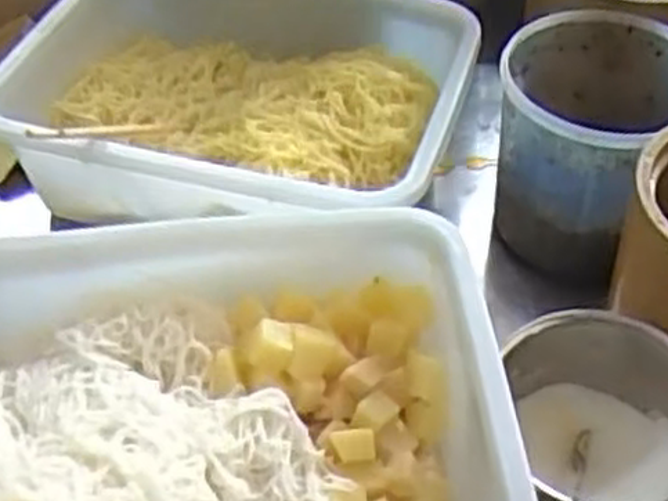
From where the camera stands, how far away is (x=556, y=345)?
63.6 centimetres

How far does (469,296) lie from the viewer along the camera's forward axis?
2.107 ft

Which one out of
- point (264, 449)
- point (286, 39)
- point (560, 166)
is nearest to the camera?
point (264, 449)

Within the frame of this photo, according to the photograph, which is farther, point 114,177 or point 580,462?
point 114,177

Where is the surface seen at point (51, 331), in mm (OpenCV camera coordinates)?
(-173, 49, 645)

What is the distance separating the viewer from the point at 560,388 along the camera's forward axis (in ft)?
2.140

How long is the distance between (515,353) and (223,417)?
0.610ft

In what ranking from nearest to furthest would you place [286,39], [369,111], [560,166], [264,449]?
1. [264,449]
2. [560,166]
3. [369,111]
4. [286,39]

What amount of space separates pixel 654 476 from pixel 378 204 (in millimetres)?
245

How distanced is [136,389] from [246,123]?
253 millimetres

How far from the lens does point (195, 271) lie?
66.1cm

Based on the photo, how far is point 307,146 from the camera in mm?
771

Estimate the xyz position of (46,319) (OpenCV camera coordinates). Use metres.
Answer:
(-0.179, 0.042, 0.652)

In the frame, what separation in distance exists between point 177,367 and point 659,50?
440 millimetres

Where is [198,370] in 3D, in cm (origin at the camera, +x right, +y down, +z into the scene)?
(-8.4, 7.4, 64.5)

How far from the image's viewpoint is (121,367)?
0.628 metres

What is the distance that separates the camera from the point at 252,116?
2.671 ft

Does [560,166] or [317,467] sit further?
[560,166]

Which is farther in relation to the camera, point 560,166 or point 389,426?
point 560,166

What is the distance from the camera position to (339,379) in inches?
25.56

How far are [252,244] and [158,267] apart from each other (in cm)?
6.1

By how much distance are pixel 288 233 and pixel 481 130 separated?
0.364 metres

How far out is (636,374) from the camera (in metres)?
0.642
